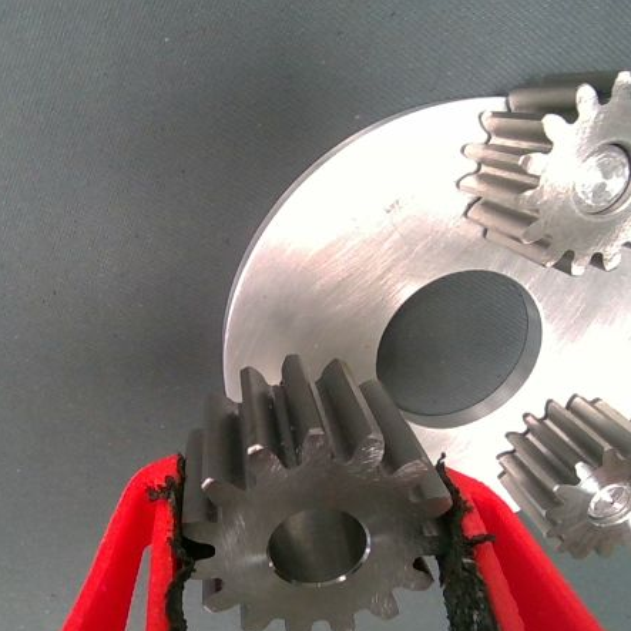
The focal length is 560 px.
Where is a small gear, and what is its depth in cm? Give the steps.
Pixel: (316, 496)
Edges: (182, 532), (430, 463)
Apparent span = √((430 − 182)² + (532 − 463)²) = 257 px
Physical span ≈ 3.7 cm
Depth = focal length × physical span / apparent span = 560 × 3.7 / 257 = 8.1 cm
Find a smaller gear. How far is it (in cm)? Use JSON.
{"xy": [594, 482], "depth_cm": 14.7}
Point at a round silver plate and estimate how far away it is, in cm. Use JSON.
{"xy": [369, 225], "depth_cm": 14.1}
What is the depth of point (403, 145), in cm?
13.3
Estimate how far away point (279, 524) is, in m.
0.090
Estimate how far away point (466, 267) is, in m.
0.149
